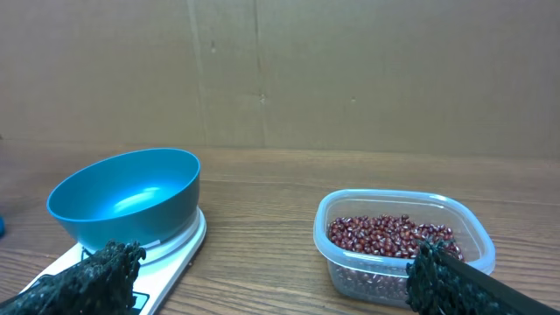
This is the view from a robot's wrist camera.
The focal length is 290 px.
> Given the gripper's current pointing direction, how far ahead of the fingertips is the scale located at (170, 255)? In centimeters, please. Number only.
17.6
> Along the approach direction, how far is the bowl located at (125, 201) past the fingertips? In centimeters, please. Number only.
26.0
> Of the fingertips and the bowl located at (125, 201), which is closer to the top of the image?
the bowl located at (125, 201)
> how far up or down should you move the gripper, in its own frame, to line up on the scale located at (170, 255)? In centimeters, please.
16.8 down
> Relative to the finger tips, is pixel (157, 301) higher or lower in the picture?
lower
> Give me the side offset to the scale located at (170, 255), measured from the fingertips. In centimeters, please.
12.5 to the left
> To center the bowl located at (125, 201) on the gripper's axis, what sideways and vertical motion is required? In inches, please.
8.4 to the left and 6.0 down
